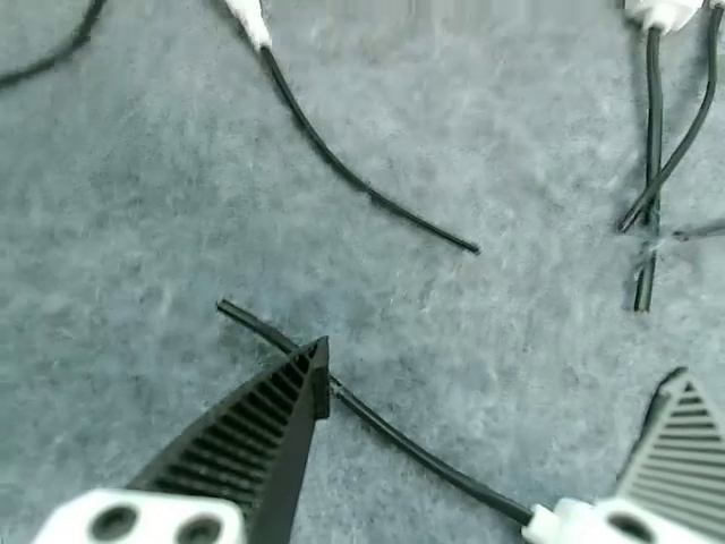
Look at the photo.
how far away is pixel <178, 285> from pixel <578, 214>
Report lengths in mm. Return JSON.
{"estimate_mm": 149}
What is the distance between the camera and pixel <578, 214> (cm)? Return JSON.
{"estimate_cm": 19.1}
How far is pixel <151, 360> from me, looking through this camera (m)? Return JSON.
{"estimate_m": 0.177}
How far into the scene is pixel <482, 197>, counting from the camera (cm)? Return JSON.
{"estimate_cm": 19.2}
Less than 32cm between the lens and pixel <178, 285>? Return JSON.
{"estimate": true}
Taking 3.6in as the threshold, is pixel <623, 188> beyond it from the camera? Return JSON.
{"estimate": true}
